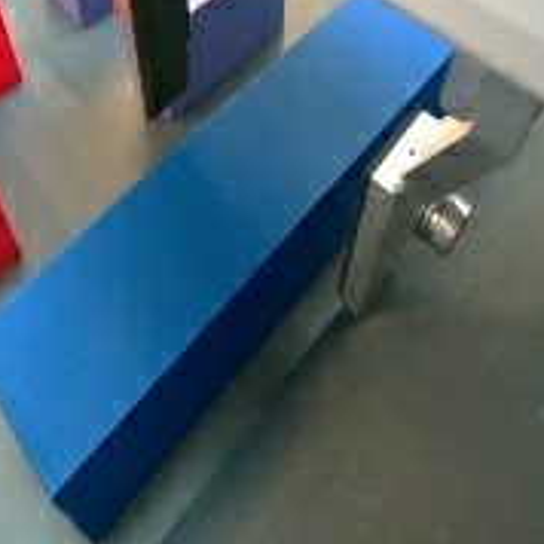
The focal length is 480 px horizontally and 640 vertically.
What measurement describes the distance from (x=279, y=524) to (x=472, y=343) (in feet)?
0.157

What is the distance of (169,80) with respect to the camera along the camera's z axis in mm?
175

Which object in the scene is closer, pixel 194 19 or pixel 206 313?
pixel 206 313

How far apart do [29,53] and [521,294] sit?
20.0 cm

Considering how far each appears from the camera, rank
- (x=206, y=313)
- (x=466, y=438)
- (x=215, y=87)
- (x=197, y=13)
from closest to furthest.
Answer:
(x=466, y=438) → (x=206, y=313) → (x=197, y=13) → (x=215, y=87)

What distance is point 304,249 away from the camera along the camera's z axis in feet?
0.434

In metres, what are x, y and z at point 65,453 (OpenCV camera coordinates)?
(-0.043, 0.029, 0.096)

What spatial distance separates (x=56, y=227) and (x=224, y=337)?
81 millimetres

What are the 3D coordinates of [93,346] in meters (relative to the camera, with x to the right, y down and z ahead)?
(-0.042, 0.013, 0.109)

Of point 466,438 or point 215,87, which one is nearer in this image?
point 466,438

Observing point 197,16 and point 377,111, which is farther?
point 197,16

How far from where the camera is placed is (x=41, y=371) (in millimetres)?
106

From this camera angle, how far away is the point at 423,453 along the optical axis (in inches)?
3.46

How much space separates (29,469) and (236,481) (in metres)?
0.061

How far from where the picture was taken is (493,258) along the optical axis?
11.8 cm

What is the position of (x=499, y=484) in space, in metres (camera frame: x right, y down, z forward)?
(0.035, 0.024, 0.076)

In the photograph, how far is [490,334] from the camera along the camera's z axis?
0.329 feet

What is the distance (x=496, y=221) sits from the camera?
0.422ft

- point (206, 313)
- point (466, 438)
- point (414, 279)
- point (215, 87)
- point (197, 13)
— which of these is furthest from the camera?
point (215, 87)

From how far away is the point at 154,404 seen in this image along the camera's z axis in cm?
10.7

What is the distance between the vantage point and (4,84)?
187mm

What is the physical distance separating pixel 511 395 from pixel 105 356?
0.083 m

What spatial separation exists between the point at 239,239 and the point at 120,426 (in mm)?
44
